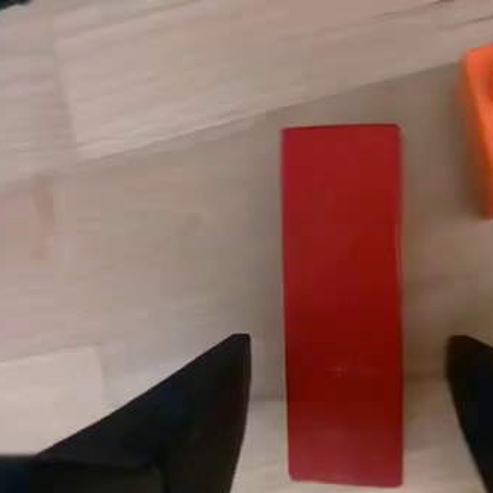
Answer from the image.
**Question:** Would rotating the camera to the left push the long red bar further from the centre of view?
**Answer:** yes

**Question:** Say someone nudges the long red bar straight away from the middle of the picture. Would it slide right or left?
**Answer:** right

